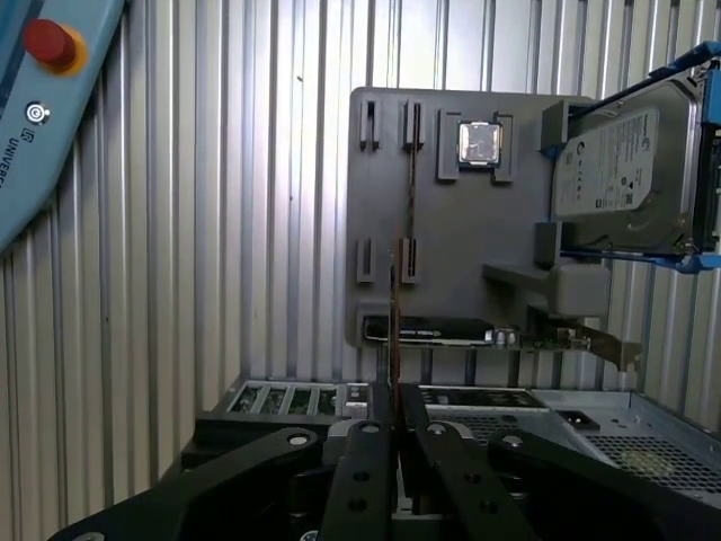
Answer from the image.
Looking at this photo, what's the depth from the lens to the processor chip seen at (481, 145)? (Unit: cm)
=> It's 35 centimetres away.
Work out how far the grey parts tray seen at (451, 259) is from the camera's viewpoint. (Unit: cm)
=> About 37 centimetres from the camera.
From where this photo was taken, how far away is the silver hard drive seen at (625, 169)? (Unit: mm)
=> Somewhere near 276 millimetres.
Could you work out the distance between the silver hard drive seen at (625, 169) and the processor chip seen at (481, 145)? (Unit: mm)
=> It's about 112 millimetres.
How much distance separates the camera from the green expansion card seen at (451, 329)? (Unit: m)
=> Maybe 0.31 metres.
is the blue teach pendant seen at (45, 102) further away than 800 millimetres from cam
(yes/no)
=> no
